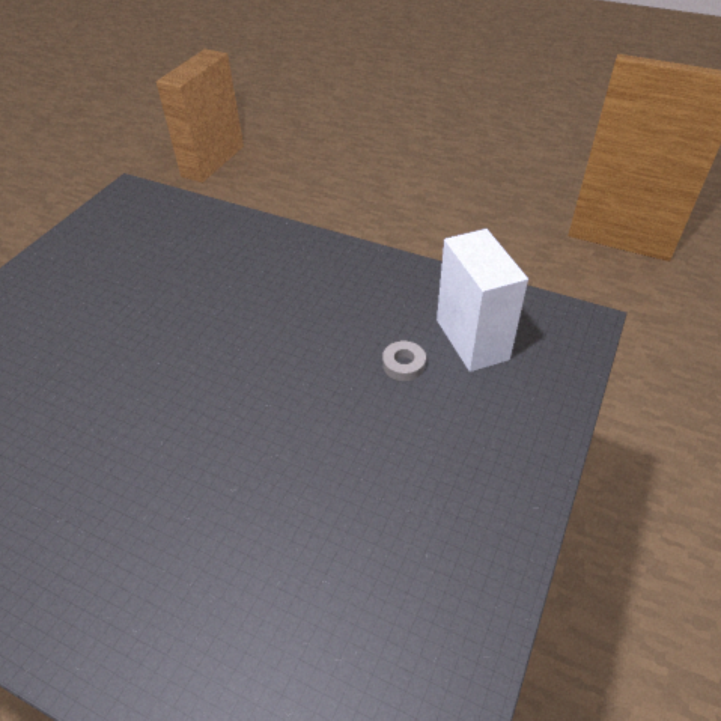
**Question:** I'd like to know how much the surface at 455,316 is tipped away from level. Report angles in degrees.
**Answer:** 90

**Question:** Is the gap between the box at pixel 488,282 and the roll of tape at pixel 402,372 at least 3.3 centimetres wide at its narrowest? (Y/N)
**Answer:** Y

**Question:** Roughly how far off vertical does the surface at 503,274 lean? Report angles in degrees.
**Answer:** 90

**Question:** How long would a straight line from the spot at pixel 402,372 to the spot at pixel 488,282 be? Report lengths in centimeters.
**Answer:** 19.0

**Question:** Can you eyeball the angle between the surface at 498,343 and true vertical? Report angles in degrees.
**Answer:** 0

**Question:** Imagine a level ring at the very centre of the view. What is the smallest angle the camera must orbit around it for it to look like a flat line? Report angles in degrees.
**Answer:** 48

